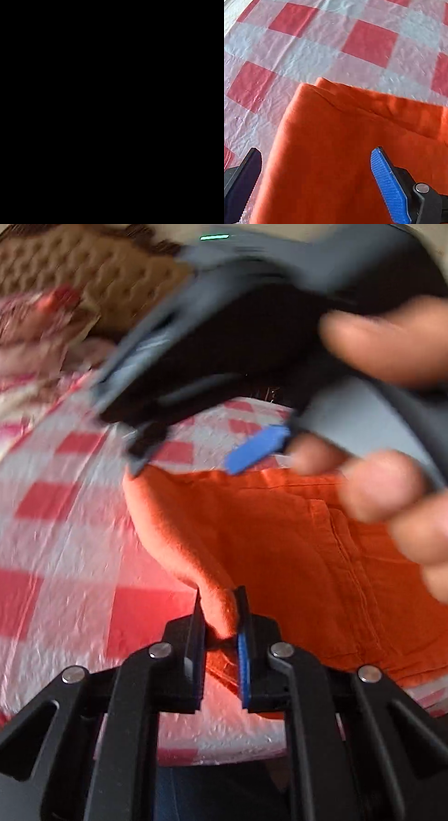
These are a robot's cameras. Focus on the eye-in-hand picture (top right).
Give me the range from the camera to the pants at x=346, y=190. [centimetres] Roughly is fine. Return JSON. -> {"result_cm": 17}
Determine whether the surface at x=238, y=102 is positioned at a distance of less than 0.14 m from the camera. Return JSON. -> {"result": false}
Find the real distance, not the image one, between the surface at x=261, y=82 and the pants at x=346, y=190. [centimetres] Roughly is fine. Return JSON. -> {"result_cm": 16}
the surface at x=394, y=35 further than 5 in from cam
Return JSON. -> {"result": true}
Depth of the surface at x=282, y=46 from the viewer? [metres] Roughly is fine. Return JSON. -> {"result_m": 0.23}
